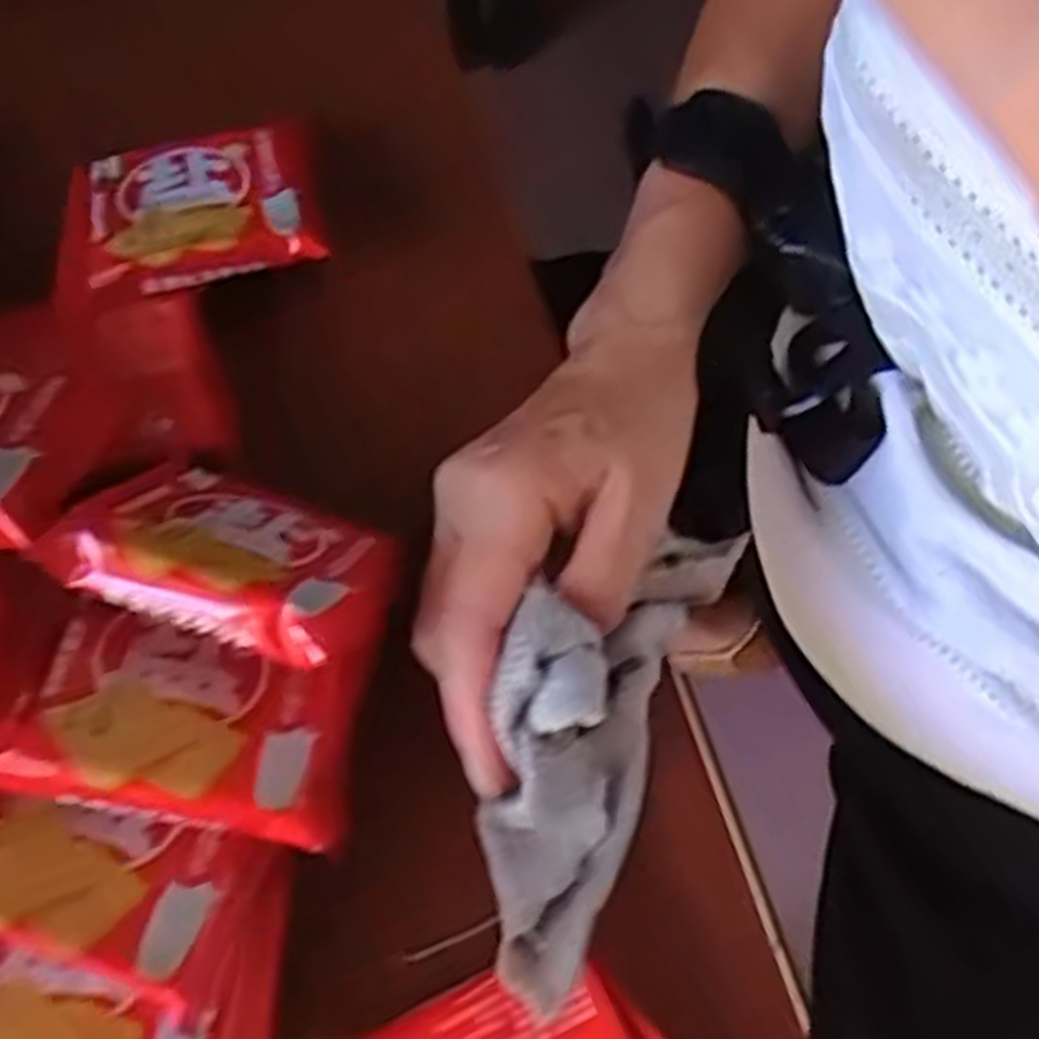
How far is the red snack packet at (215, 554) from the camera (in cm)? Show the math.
Endpoints: (61, 518), (380, 628)
Actual span ≈ 9.8 cm
Apparent span = √((380 - 61)² + (628 - 518)²) = 337 px
Focal length ≈ 1110 px
Depth = focal length · actual span / apparent span = 1110 · 9.8 / 337 = 32.3 cm
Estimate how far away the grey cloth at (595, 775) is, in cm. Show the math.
Endpoints: (685, 536), (511, 995)
Actual span ≈ 13.9 cm
Apparent span = √((685 - 511)² + (995 - 536)²) = 491 px
Depth = focal length · actual span / apparent span = 1110 · 13.9 / 491 = 31.4 cm
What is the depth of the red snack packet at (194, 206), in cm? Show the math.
Endpoints: (59, 245), (314, 191)
Actual span ≈ 9.2 cm
Apparent span = √((314 - 59)² + (245 - 191)²) = 261 px
Depth = focal length · actual span / apparent span = 1110 · 9.2 / 261 = 39.1 cm
